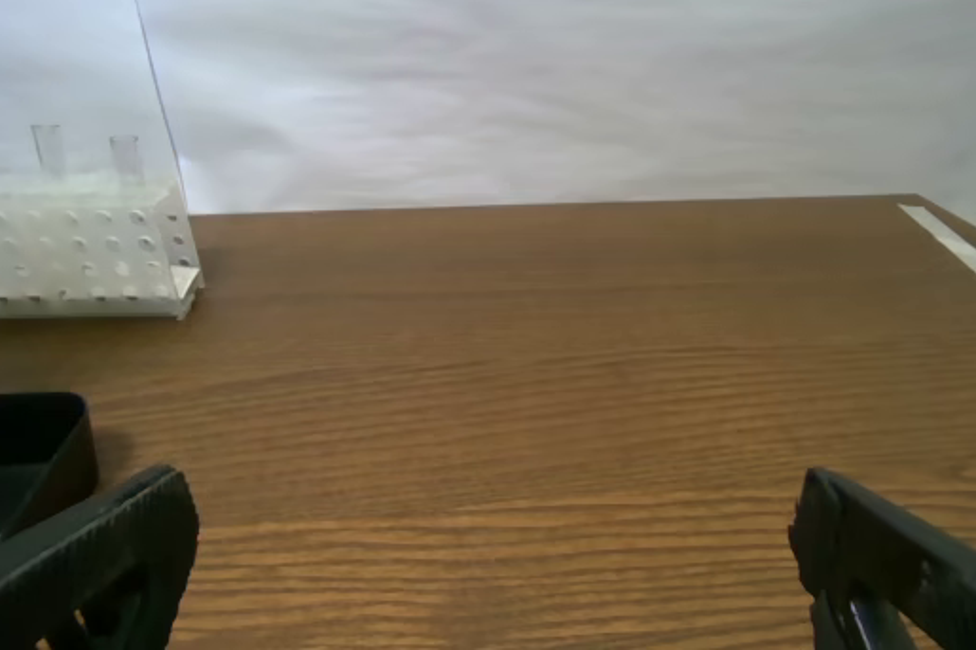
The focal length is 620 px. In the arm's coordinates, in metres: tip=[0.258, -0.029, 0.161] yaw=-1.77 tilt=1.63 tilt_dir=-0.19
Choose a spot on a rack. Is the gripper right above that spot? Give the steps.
Rack: at (52, 254)
Spot straight below the gripper: below the image
Gap right in the image ≈ -0.320 m
Gap up in the image ≈ 0.287 m
Image right, in the arm's axes = (cos(yaw), sin(yaw)) = (cos(-1.77), sin(-1.77)) = (-0.198, -0.980)
Image up, in the arm's axes = (-sin(yaw), cos(yaw)) = (0.980, -0.198)
Move = gap right * image right + gap up * image up = -0.320 * (-0.198, -0.980) + 0.287 * (0.980, -0.198) = (0.345, 0.257) m
Target = tip + move = (0.258, -0.029) + (0.345, 0.257) = (0.603, 0.228) m
Length of the move = sqrt(0.345^2 + 0.257^2) = 0.430 m
Lined up (within 0.02 m)? 0.430 >= 0.02, so no
